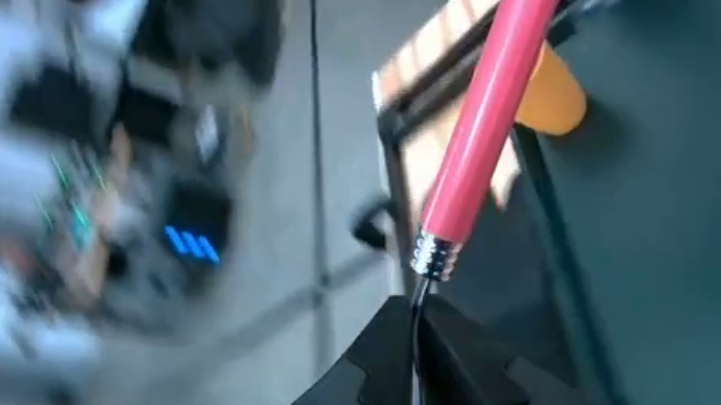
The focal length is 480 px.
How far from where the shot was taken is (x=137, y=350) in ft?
15.268

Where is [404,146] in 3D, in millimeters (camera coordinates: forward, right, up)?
(740, 67, 85)

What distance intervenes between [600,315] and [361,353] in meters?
0.401

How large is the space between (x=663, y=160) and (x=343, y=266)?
2008mm

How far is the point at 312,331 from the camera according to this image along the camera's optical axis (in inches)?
93.85

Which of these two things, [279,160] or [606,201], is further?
[279,160]

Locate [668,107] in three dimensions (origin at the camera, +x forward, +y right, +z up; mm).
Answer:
(424, 273, 84)

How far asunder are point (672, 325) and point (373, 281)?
5.892ft

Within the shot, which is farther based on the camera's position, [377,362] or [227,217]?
[227,217]

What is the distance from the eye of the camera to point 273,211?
3.232 meters

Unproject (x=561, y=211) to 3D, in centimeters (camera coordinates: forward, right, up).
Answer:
(47.6, 20.1, -0.9)

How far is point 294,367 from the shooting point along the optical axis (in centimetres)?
240.0

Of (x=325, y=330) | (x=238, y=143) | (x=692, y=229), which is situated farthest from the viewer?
(x=238, y=143)

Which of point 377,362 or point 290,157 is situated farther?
point 290,157

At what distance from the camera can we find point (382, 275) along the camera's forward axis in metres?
2.083

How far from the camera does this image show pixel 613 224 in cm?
42.8

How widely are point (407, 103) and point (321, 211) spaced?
200.0 centimetres

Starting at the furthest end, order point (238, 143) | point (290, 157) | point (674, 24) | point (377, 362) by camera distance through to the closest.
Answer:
point (238, 143) → point (290, 157) → point (674, 24) → point (377, 362)

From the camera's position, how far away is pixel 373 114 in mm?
2611

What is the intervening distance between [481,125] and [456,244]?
0.076 ft

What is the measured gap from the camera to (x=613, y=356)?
1.268 feet

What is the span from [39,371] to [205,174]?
85.46 inches

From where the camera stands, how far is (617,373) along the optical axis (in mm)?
379
